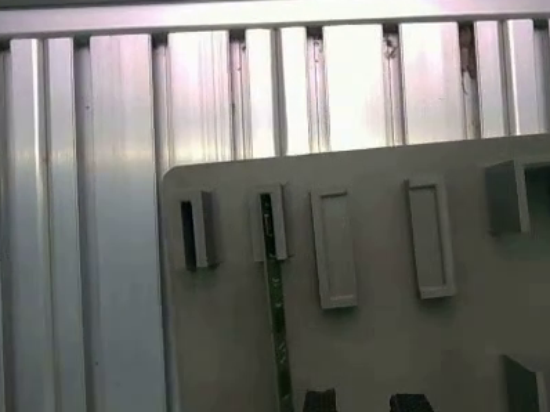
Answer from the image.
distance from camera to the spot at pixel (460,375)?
26.3 cm.
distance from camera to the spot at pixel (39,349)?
28.4 cm.
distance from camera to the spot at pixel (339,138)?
27.8 cm.
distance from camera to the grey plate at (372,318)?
26.6 cm.
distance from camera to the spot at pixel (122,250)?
28.4 cm.
